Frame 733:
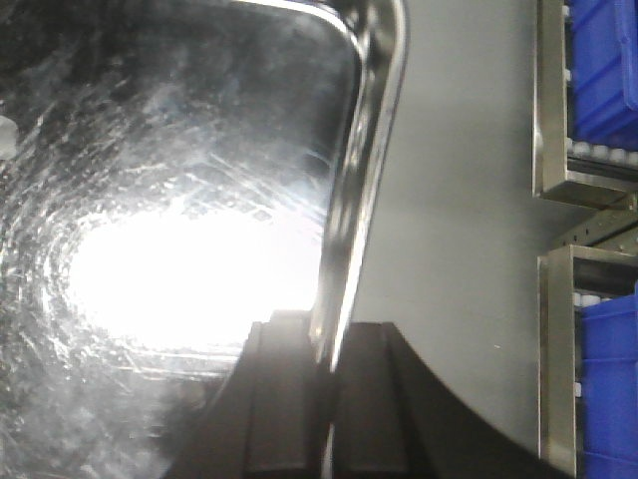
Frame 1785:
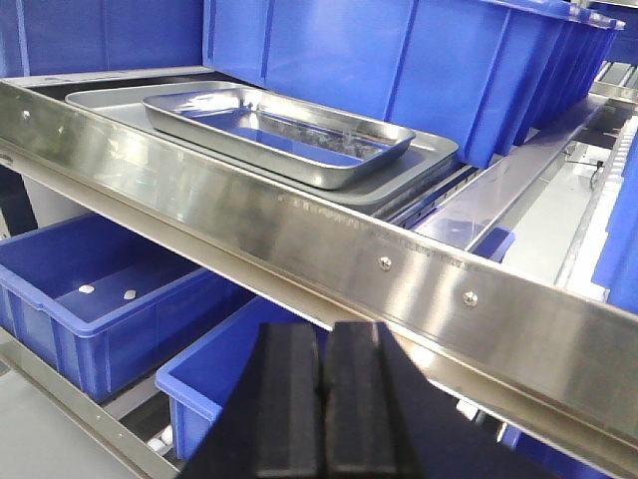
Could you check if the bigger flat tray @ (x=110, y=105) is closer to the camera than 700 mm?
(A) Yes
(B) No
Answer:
(A) Yes
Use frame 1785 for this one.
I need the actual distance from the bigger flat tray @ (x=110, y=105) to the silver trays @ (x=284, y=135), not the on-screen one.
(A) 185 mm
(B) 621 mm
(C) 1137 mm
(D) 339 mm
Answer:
(A) 185 mm
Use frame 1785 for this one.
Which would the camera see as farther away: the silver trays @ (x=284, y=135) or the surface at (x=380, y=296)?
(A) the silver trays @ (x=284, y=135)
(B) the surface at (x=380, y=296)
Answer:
(A) the silver trays @ (x=284, y=135)
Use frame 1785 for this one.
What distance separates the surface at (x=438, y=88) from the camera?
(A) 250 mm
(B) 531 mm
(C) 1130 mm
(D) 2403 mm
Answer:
(B) 531 mm
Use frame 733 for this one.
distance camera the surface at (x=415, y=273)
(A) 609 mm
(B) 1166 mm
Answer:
(B) 1166 mm
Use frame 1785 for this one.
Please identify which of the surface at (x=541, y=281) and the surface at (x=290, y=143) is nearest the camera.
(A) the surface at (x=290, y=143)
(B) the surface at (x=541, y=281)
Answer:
(B) the surface at (x=541, y=281)
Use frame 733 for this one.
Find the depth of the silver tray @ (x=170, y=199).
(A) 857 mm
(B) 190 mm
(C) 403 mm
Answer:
(B) 190 mm
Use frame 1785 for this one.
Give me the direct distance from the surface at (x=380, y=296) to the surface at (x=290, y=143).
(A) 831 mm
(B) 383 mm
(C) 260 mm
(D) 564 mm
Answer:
(C) 260 mm
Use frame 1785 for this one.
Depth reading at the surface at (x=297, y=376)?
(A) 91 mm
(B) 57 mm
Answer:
(A) 91 mm
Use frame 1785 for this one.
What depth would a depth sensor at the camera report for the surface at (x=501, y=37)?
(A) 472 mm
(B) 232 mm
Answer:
(A) 472 mm
